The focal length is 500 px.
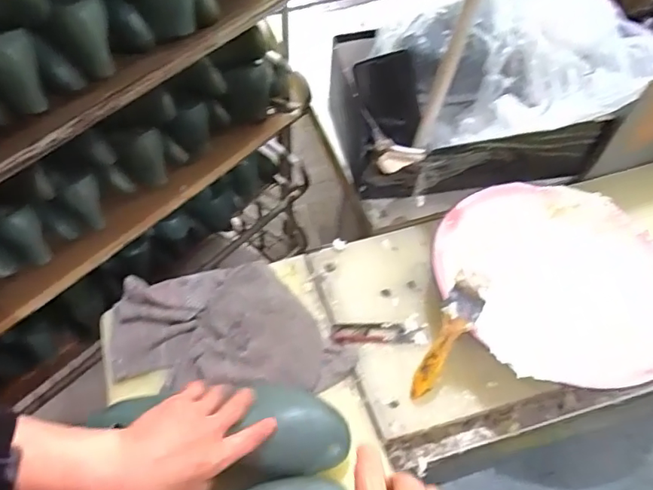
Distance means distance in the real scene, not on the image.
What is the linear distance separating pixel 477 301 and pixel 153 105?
1.589 ft

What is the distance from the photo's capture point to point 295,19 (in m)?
0.98

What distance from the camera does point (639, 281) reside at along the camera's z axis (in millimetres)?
583

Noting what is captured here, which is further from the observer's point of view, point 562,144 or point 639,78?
point 562,144

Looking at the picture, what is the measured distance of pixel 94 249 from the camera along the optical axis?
2.162 ft

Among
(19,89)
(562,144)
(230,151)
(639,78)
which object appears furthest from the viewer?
(230,151)

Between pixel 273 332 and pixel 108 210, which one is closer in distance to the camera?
pixel 273 332

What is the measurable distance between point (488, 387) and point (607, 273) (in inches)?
7.01

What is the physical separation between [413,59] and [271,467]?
0.51 m

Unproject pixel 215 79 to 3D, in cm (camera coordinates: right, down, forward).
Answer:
(-16.6, -24.3, 71.8)

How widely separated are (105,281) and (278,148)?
0.42 meters

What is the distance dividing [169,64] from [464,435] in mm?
527

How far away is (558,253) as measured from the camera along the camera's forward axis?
608 mm

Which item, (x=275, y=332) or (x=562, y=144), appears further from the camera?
(x=562, y=144)

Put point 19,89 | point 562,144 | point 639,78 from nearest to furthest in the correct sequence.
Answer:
point 19,89 < point 639,78 < point 562,144

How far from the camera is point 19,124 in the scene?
53.2 centimetres

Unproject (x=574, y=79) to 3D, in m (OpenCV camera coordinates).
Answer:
(0.301, -0.207, 0.678)

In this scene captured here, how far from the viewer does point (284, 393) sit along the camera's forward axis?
52.0cm

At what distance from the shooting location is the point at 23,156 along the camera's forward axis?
478 mm

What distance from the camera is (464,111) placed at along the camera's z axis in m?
0.71

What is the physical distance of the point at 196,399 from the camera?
0.45 m

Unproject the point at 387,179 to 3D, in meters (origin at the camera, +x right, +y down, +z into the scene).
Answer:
(0.075, -0.087, 0.679)

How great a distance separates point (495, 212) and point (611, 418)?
0.26 meters
